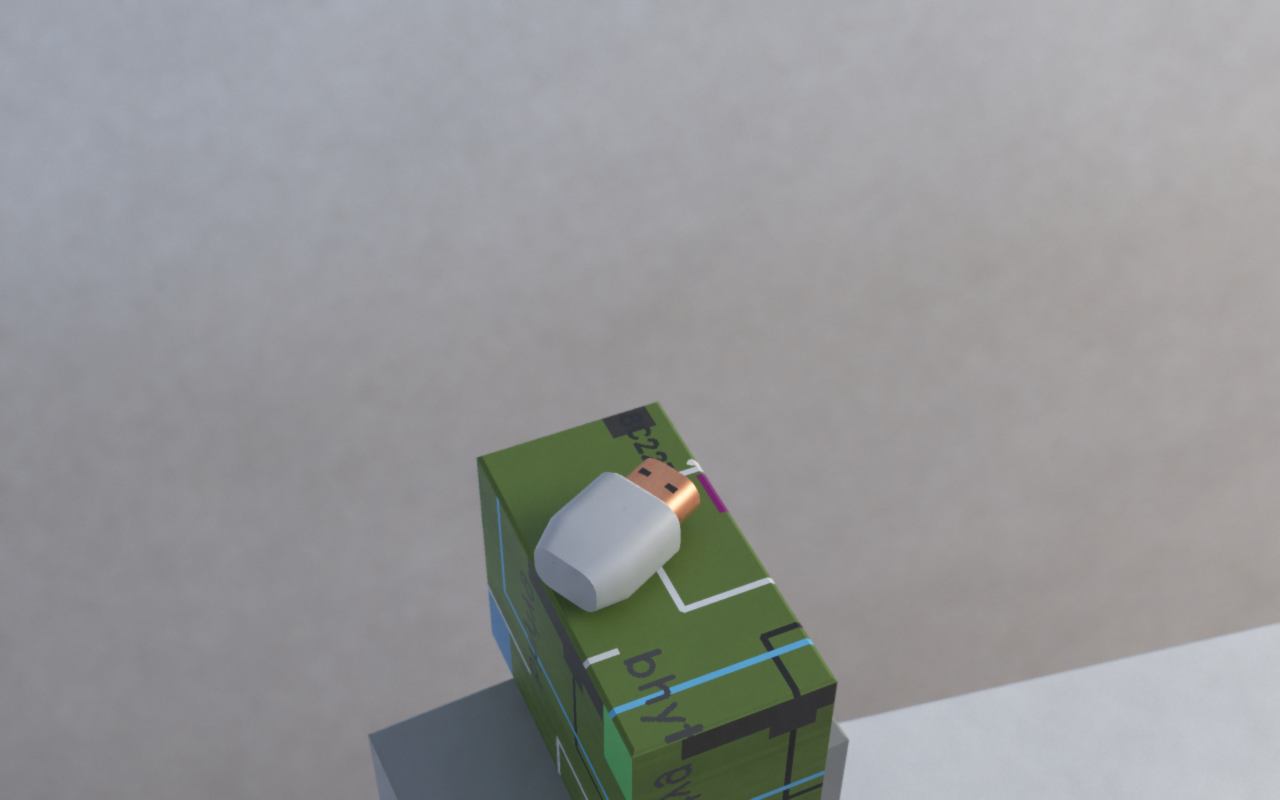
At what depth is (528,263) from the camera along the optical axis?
659 mm

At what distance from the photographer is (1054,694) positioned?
576mm

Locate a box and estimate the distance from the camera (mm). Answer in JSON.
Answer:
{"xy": [657, 655], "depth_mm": 266}

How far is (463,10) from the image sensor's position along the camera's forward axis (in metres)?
0.575

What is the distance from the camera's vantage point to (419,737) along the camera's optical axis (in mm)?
315

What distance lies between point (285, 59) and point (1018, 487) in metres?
0.432

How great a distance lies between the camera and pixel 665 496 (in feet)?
0.907

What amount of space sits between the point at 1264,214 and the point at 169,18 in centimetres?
46.8

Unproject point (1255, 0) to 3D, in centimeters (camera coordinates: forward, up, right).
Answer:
(66.4, 15.4, 23.7)

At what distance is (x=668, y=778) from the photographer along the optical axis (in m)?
0.262

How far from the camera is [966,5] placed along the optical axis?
62.9 cm

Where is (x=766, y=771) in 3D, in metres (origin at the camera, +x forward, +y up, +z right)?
(0.273, -0.059, 0.020)

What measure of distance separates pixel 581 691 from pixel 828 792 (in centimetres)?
7.5

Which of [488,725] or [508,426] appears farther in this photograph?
[508,426]

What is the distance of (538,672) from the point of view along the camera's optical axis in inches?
11.82

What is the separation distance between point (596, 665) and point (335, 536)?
48.6 centimetres

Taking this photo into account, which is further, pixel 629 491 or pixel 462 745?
pixel 462 745

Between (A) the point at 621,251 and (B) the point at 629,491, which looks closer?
(B) the point at 629,491
